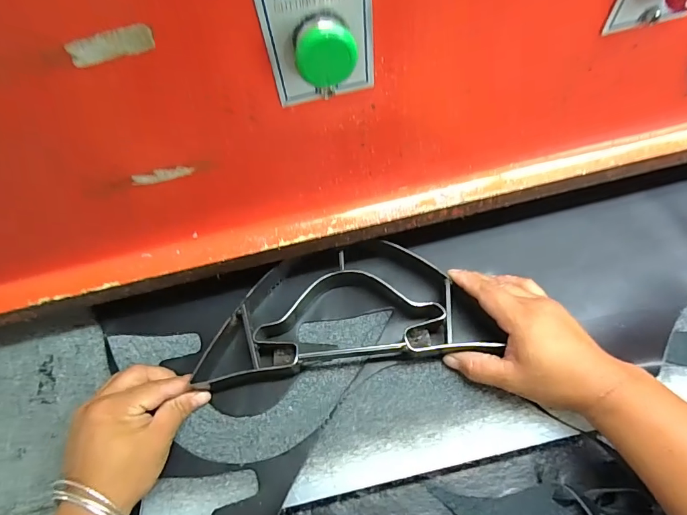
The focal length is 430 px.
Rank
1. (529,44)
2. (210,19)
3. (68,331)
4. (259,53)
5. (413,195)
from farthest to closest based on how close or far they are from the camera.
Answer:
(68,331) → (413,195) → (529,44) → (259,53) → (210,19)

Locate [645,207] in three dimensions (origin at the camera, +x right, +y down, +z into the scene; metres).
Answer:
(0.311, -0.051, 0.441)

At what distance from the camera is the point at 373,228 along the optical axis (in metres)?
0.385

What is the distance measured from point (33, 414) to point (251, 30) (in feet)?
1.265

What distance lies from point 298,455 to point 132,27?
0.319 meters

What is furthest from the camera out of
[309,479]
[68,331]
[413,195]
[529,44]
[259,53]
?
[68,331]

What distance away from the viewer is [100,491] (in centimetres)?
30.2

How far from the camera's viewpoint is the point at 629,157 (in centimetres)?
38.6

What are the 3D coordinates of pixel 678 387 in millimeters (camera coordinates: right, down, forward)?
(282, 109, 358)

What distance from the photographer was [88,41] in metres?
0.214

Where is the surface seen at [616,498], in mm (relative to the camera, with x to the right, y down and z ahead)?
(217, 191, 337)

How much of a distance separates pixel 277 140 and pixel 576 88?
22.5 centimetres

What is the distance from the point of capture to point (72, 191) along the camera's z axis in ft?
0.978

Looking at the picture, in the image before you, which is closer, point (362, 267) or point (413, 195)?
point (413, 195)

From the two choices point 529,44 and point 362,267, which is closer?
point 529,44

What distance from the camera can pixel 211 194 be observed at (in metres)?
0.340

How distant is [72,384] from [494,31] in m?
0.456

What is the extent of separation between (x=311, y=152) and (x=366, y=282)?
0.487ft

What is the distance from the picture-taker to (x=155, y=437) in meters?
0.335

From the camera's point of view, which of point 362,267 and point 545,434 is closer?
point 545,434

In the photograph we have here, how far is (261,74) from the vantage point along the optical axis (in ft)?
0.824

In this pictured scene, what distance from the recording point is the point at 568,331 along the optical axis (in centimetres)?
32.9

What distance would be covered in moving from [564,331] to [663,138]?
0.211 meters
